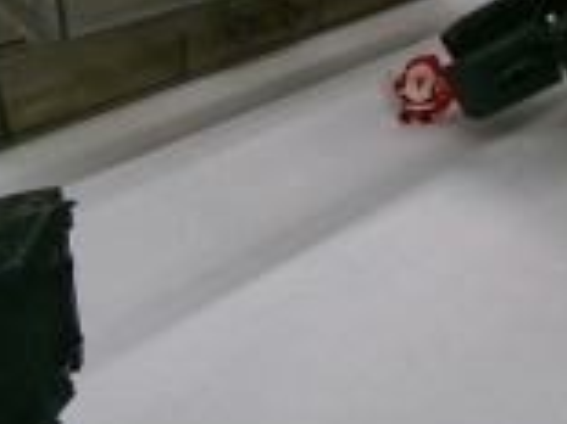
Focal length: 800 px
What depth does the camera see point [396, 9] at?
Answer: Approximately 384 mm.
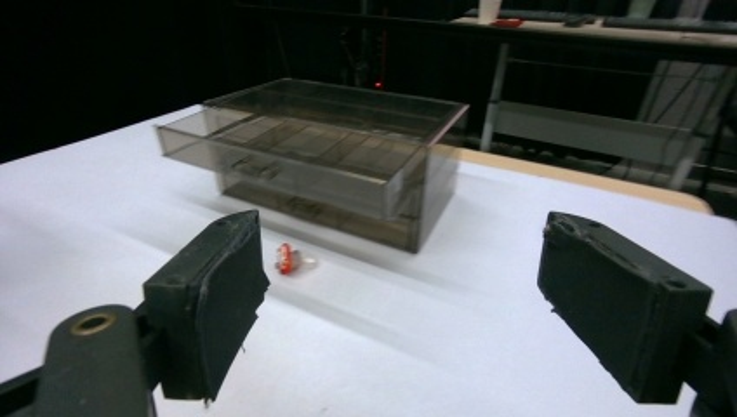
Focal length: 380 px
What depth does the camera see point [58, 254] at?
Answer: Approximately 327 mm.
